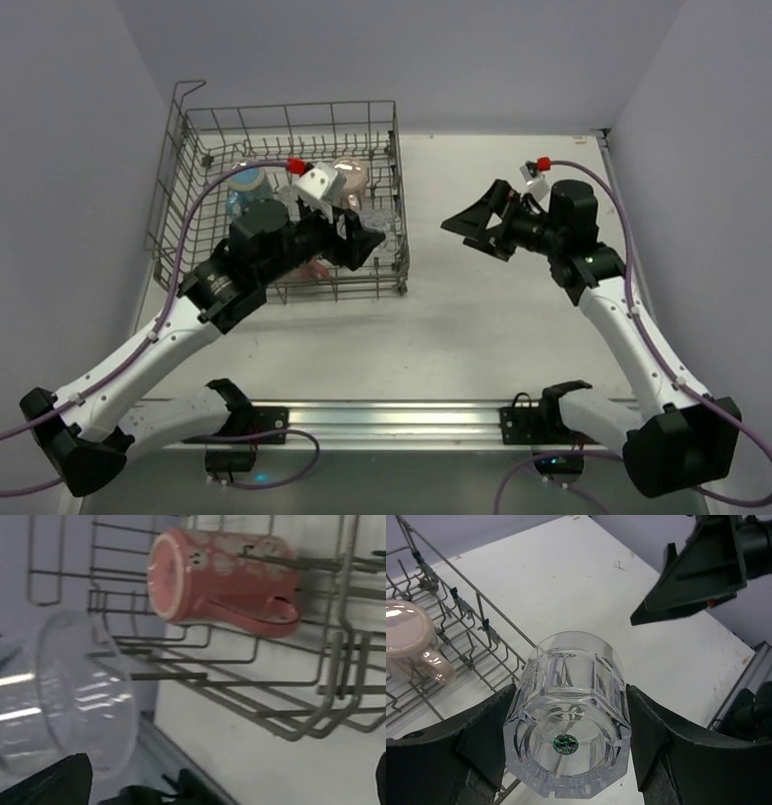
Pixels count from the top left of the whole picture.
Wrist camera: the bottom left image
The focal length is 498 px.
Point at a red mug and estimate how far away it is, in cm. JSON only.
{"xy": [220, 581], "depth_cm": 42.2}
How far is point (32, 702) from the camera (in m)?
0.210
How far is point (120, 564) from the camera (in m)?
0.780
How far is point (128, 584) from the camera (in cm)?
79.1
